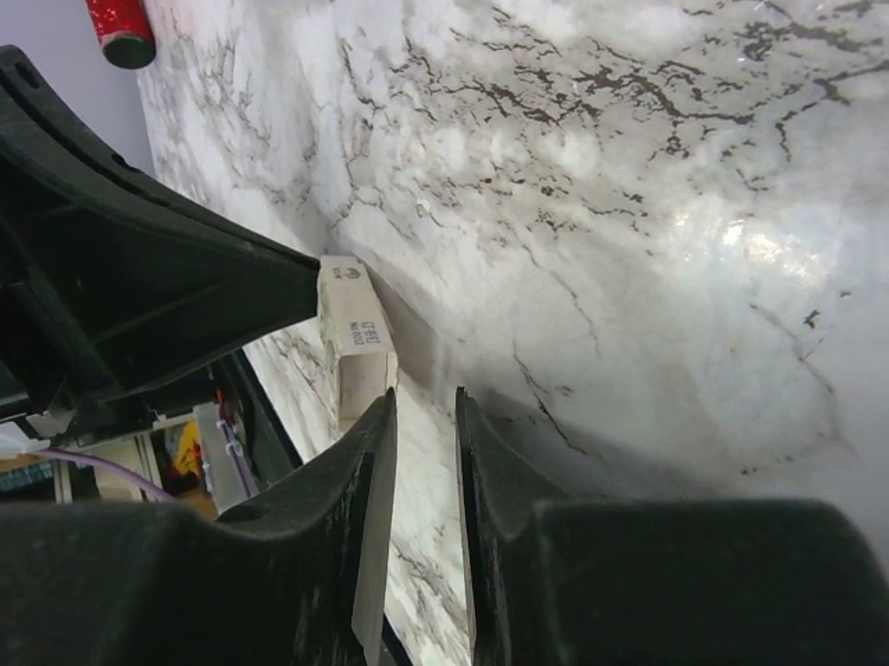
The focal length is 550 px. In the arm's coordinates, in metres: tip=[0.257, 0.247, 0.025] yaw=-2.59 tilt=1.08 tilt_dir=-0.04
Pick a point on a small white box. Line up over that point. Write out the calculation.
Small white box: at (359, 350)
Going straight down, the gripper lands at: (465, 396)
Offset right in the picture ≈ -0.014 m
Offset up in the picture ≈ 0.015 m
Picture right, in the arm's axes = (cos(yaw), sin(yaw)) = (cos(-2.59), sin(-2.59)) = (-0.852, -0.524)
Picture up, in the arm's axes = (-sin(yaw), cos(yaw)) = (0.524, -0.852)
Move = offset right × picture right + offset up × picture up = -0.014 × (-0.852, -0.524) + 0.015 × (0.524, -0.852) = (0.020, -0.005) m
New position = tip + move = (0.257, 0.247) + (0.020, -0.005) = (0.277, 0.242) m
Distance to move = √(0.020² + (-0.005)²) = 0.021 m
Lined up already (within 0.02 m)? 0.021 ≥ 0.02, so no
